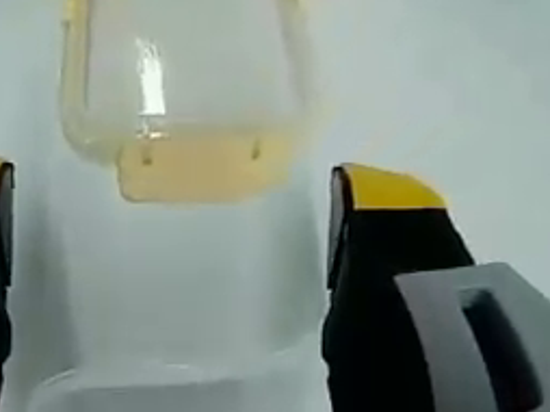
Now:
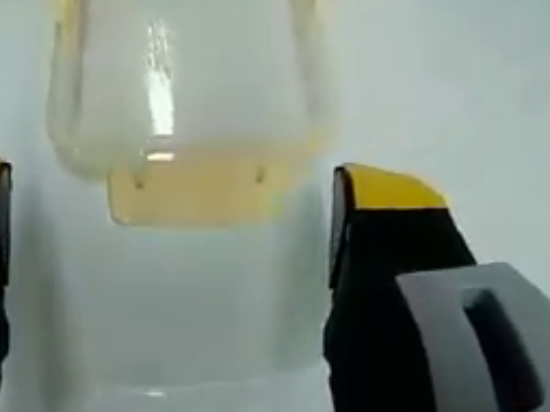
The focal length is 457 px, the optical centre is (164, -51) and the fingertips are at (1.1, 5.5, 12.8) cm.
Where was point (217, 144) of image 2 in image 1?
[216, 125]
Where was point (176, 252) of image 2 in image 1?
[181, 225]
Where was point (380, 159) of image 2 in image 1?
[376, 159]
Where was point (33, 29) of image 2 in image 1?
[34, 36]
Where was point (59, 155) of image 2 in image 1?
[70, 136]
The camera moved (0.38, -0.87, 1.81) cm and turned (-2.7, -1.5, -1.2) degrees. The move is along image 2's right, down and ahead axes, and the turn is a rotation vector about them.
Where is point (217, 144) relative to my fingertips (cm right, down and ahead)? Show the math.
Match in image 1: (216, 125)
Lens distortion: large, but it has little effect on this depth
Corrected for the turn = (216, 125) rotated by (2.7, 1.5, 1.2) degrees = (224, 102)
Disparity in y = 102 - 144 = -42 px
Pixels from centre = 102 - (-51) = 153 px
Depth = (focal length * move down - pixels from centre * move ahead) / disparity = (457 * (-0.87) - 153 * 1.81) / (-42) = (-397.59 - 276.93) / (-42) = -674.52 / (-42) = 16.1 cm
Right of the camera: about 2.0 cm
Down from the camera: about 7.4 cm
Offset = (right, down, depth) - fingertips = (2.0, 7.4, 16.1) - (1.1, 5.5, 12.8) = (0.9, 1.9, 3.3) cm
Would closing now pinch that exact spot? no
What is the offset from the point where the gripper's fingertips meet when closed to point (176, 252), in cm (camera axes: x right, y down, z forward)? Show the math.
Match in image 1: (181, 225)
Lens distortion: too large to triangulate
Estimated depth: about 13.4 cm
Right of the camera: about 0.4 cm
Down from the camera: about 10.6 cm
Offset = (right, down, depth) - fingertips = (0.4, 10.6, 13.4) - (1.1, 5.5, 12.8) = (-0.7, 5.1, 0.6) cm
Would closing now pinch that exact spot? no
